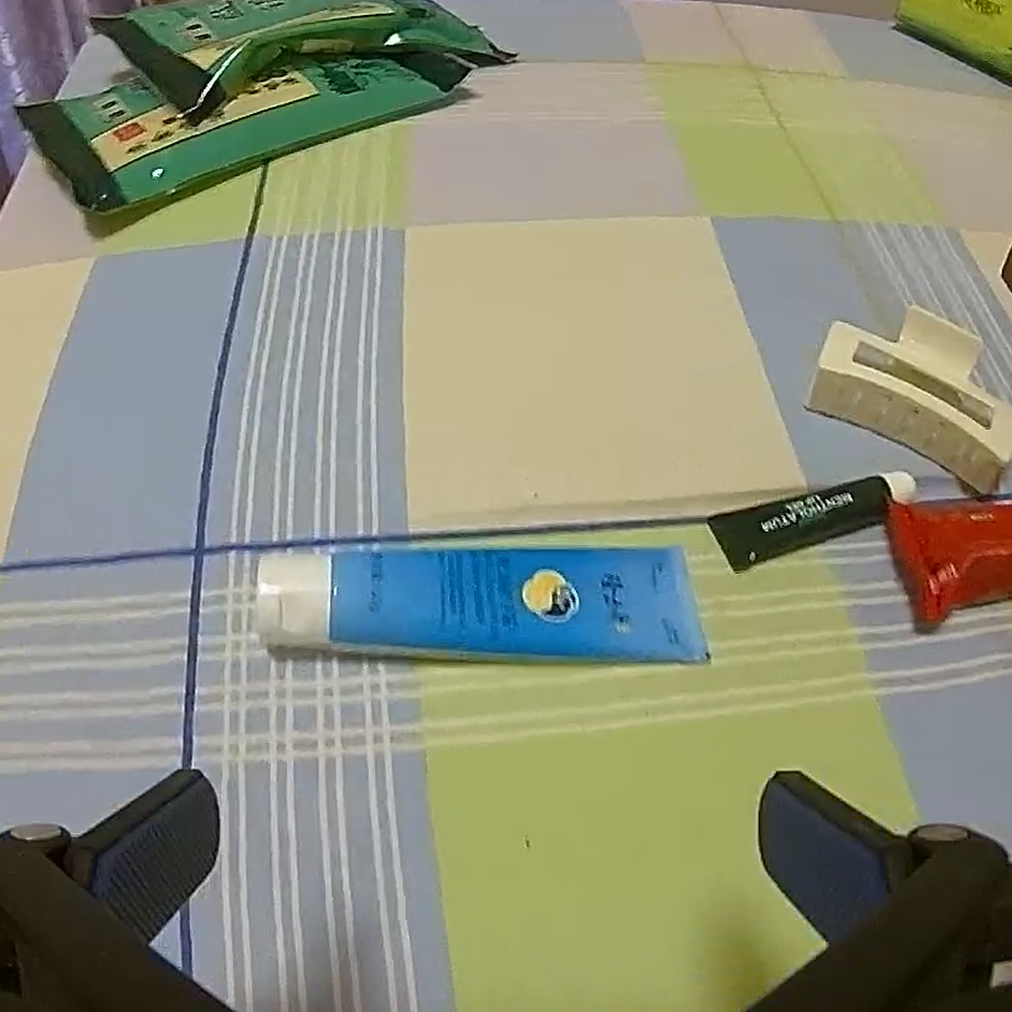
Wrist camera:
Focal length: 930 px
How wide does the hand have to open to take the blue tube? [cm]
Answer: 3.6cm
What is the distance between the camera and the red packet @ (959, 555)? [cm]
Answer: 29.0cm
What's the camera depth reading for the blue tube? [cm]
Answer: 27.3cm
